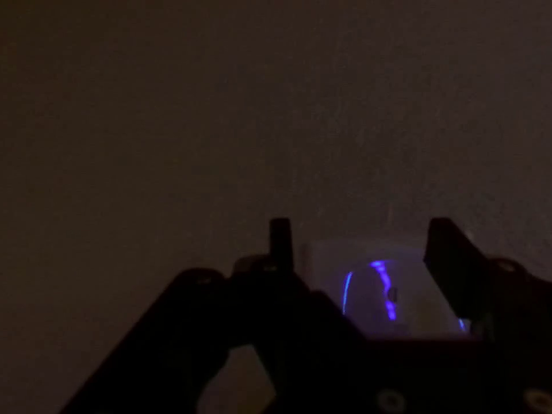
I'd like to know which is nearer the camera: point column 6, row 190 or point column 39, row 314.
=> Point column 39, row 314.
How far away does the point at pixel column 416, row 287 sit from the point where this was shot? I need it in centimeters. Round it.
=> 20 centimeters.
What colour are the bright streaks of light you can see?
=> They are blue-violet.
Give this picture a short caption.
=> Gripper over a pale object with glowing lines
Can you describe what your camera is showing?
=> It's a very dark view of a plain, dim brownish surface, with my black gripper silhouetted at the bottom and a pale object with glowing blue-violet lines between its fingers.
